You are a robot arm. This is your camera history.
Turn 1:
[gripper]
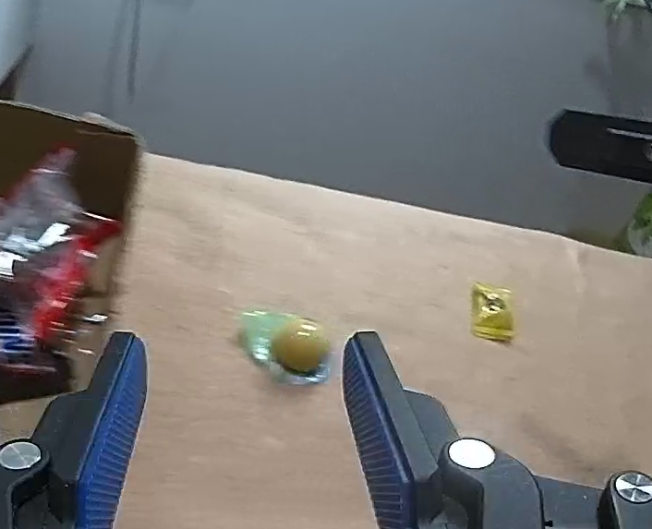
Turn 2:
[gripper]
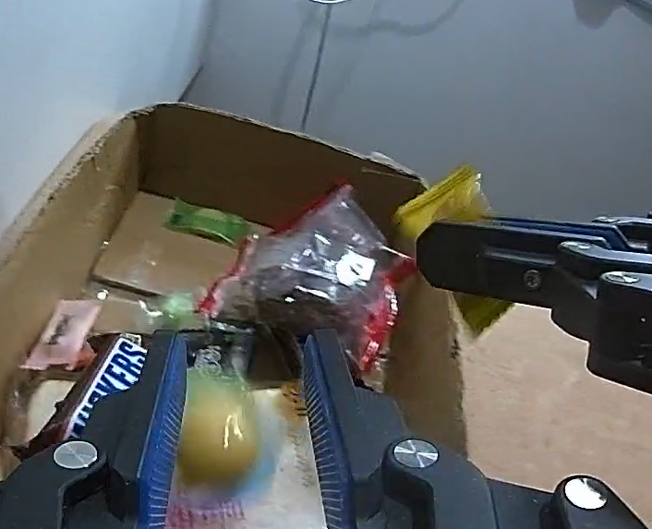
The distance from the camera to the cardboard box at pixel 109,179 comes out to 26.5 cm.
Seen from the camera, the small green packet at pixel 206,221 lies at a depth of 30.9 cm.
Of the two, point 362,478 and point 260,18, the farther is point 260,18.
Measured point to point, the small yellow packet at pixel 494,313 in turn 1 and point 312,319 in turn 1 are 12.5 cm apart.
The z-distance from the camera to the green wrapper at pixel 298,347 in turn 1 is 27.6 cm.
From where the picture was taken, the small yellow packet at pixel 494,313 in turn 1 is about 35.6 cm away.
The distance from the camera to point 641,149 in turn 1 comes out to 14.5 cm.
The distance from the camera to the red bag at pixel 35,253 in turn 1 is 21.1 cm.
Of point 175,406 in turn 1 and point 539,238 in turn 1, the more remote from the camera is point 539,238 in turn 1.
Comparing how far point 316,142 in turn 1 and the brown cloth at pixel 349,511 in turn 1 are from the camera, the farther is point 316,142 in turn 1.
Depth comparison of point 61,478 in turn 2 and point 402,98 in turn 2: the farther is point 402,98 in turn 2.
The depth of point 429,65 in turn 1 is 75.4 cm.
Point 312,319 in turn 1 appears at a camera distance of 31.0 cm.
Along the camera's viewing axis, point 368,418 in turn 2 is 9.5 cm out.
